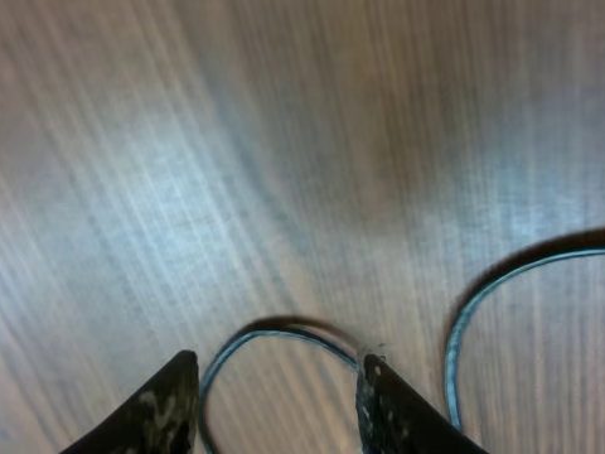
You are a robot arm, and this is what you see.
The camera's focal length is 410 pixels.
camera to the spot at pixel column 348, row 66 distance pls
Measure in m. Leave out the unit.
0.126
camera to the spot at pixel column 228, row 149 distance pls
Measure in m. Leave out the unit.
0.144
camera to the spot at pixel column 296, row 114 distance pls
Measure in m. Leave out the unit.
0.135
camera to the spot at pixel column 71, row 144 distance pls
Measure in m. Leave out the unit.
0.157
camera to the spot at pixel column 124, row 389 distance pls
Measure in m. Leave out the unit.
0.208
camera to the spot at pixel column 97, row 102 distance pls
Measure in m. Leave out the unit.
0.148
